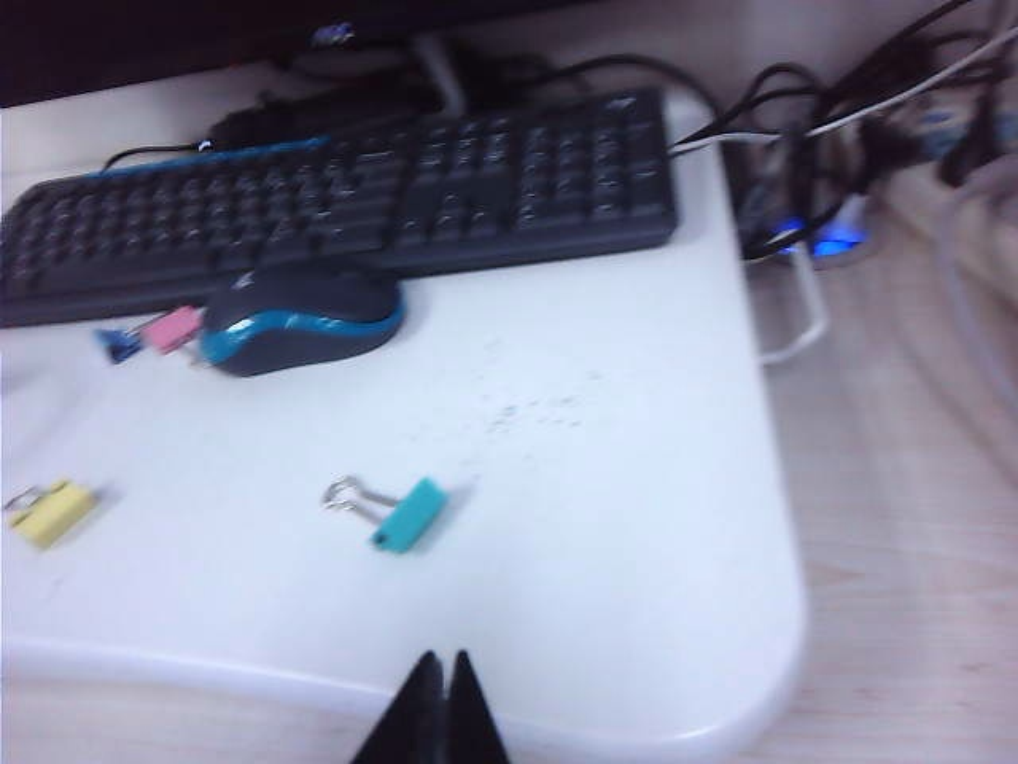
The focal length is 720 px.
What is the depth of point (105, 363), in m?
0.378
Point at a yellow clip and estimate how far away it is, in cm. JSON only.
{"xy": [58, 508], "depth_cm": 28.3}
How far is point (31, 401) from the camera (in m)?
0.363
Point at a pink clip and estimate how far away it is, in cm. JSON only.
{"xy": [170, 330], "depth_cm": 37.9}
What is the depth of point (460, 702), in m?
0.085
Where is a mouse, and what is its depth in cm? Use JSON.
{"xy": [280, 317], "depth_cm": 32.4}
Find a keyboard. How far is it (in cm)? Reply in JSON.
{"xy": [535, 183], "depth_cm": 38.7}
